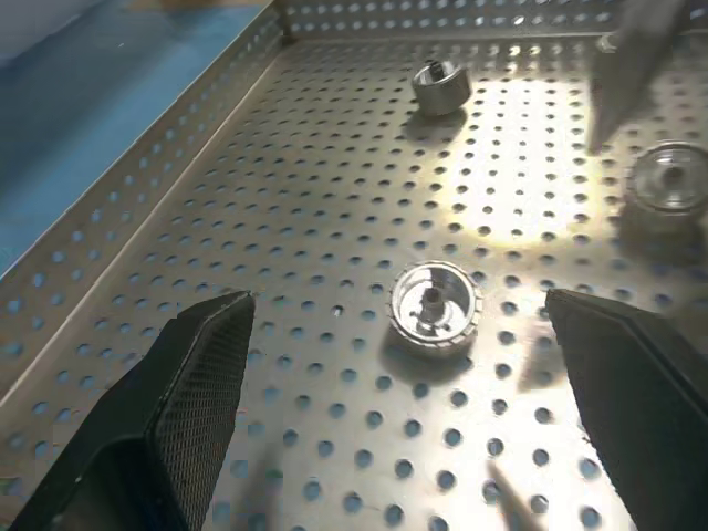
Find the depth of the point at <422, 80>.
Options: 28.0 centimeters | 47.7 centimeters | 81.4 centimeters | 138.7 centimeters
28.0 centimeters
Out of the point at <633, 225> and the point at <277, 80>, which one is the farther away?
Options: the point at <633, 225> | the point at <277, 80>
the point at <277, 80>
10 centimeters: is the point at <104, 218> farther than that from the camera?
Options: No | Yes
Yes
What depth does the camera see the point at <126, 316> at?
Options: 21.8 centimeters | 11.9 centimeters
21.8 centimeters
